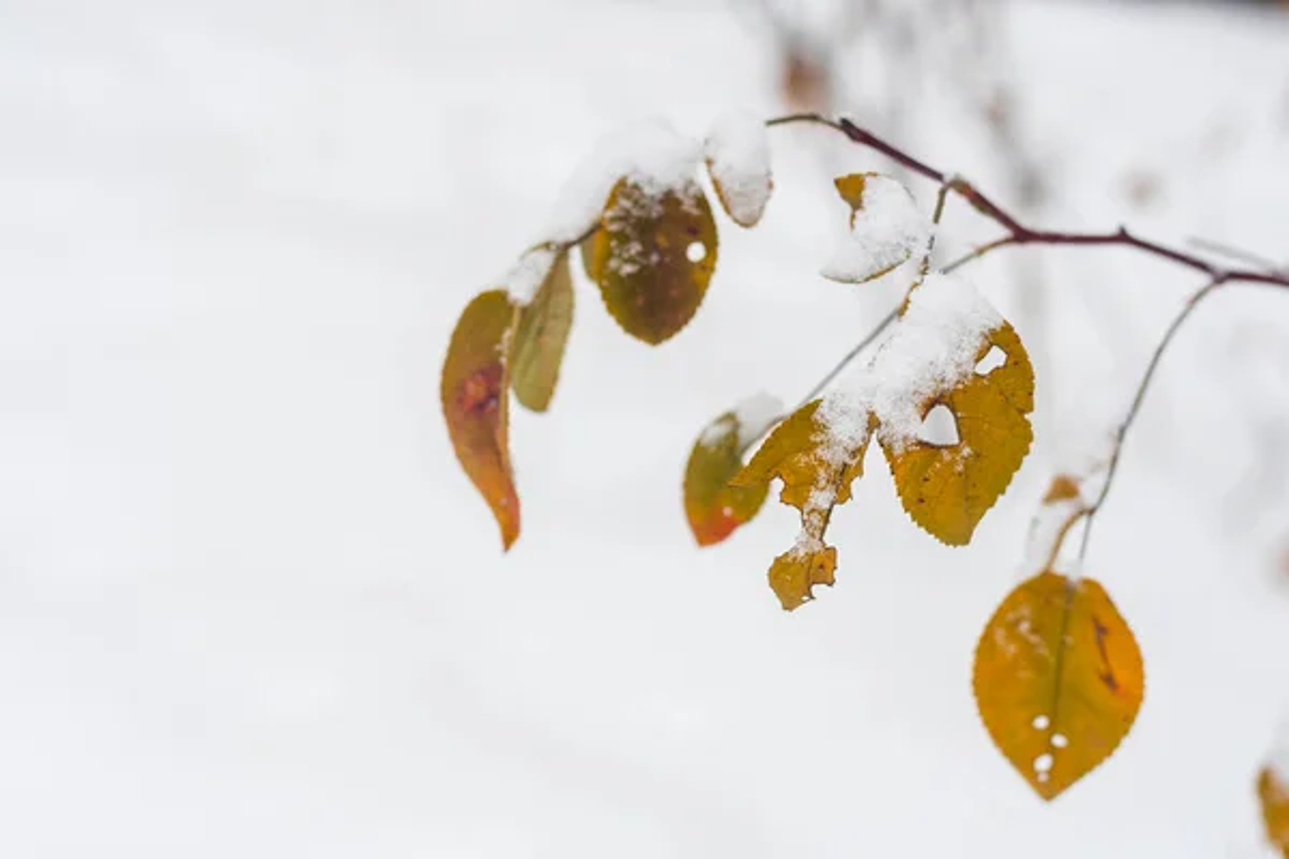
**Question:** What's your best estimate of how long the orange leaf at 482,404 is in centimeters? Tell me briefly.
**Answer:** Roughly 4.6 centimetres.

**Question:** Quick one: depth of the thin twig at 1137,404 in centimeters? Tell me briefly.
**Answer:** I'd say 32.6 centimetres.

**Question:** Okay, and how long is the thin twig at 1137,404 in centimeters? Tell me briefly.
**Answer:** Around 6.3 centimetres long.

